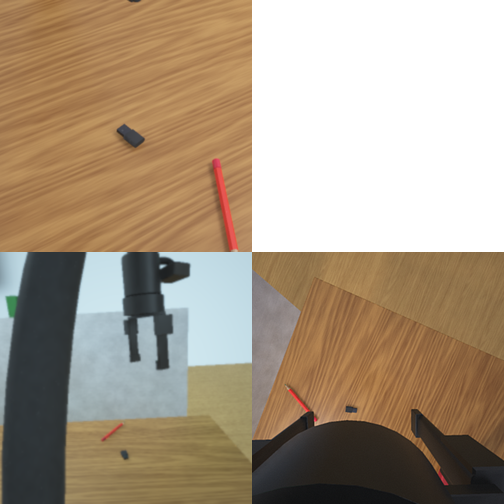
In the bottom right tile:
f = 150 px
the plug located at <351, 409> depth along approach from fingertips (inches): 8
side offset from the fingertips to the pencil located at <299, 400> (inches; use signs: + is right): -7
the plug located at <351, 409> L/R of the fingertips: left
